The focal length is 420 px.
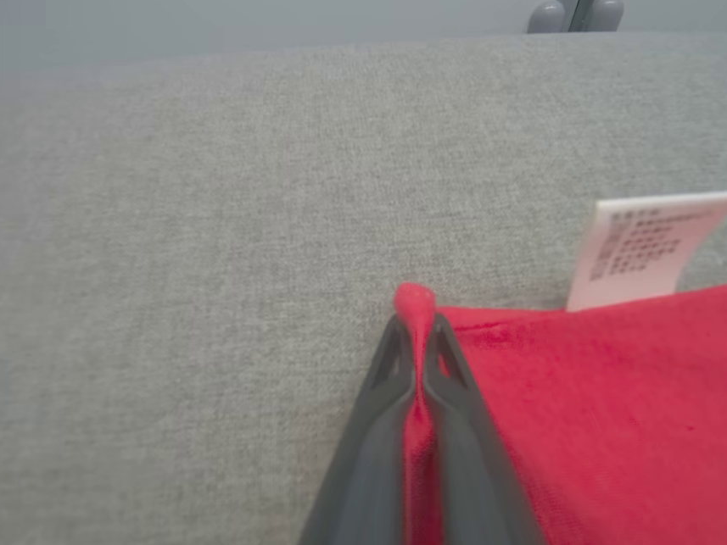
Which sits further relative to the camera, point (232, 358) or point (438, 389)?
point (232, 358)

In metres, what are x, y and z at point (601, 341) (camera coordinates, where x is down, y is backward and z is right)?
(0.016, -0.091, 0.056)

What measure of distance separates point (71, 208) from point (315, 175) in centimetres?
7.3

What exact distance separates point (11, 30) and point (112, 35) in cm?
9.0

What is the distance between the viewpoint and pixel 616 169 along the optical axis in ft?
0.410

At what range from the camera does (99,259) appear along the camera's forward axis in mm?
123

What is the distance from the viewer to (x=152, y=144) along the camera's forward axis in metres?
0.152

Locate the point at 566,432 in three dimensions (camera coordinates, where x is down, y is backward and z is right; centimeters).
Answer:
(3.4, -8.0, 4.2)

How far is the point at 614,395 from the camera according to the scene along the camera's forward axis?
8.3 centimetres

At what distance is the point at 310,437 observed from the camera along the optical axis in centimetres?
8.8

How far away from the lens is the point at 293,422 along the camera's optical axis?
0.296 feet

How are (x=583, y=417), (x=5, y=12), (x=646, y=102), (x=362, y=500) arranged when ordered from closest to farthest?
1. (x=362, y=500)
2. (x=583, y=417)
3. (x=646, y=102)
4. (x=5, y=12)

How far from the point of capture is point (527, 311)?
0.098m

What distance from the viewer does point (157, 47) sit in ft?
1.496

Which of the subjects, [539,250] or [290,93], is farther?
[290,93]

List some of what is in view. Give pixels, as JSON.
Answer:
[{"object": "white care label", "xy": [651, 247]}]

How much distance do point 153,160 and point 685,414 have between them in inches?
6.55

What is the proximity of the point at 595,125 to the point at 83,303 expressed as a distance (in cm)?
16.6
